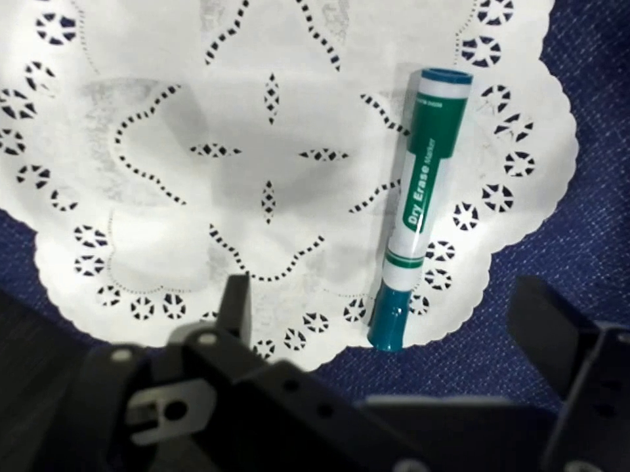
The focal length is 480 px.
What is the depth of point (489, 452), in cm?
8.3
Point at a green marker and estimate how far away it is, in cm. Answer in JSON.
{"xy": [443, 84], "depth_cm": 18.4}
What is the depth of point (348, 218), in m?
0.219
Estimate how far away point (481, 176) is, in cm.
21.3
